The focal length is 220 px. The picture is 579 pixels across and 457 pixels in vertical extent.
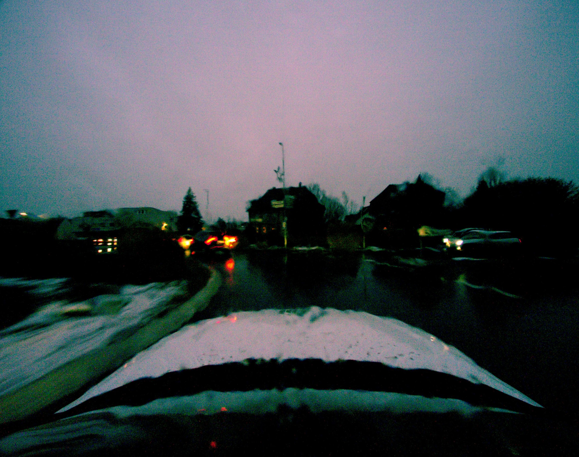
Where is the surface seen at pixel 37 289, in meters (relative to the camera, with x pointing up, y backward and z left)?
(-1.05, -3.68, 4.34)

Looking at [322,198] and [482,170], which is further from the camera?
[322,198]

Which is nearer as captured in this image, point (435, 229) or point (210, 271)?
point (210, 271)

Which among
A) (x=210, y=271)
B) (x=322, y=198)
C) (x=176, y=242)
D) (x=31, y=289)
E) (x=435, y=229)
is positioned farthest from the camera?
(x=322, y=198)

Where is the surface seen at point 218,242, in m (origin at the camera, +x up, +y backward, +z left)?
(-0.99, -14.22, 4.92)

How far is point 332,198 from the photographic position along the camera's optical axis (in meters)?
25.3

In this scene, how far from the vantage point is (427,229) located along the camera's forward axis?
1010 centimetres

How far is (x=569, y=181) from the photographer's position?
1012 inches

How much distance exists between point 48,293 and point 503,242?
18378mm

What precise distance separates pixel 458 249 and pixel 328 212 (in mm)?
15604

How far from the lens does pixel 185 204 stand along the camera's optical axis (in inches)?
2424

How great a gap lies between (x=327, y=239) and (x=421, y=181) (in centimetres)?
1157

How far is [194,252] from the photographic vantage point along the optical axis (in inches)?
291

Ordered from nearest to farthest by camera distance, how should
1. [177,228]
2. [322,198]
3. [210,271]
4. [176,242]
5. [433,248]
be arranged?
1. [176,242]
2. [210,271]
3. [433,248]
4. [322,198]
5. [177,228]

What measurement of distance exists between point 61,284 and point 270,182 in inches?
578

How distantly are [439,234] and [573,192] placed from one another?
94.9ft

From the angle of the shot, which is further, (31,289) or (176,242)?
(176,242)

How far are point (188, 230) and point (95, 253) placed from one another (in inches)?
1707

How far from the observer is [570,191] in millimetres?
24016

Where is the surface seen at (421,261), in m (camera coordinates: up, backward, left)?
(-1.45, -9.32, -5.48)

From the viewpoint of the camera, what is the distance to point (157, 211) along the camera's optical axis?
75.3m

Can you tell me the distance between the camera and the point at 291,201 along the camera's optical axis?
57.8 ft

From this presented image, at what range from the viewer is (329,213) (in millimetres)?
22449
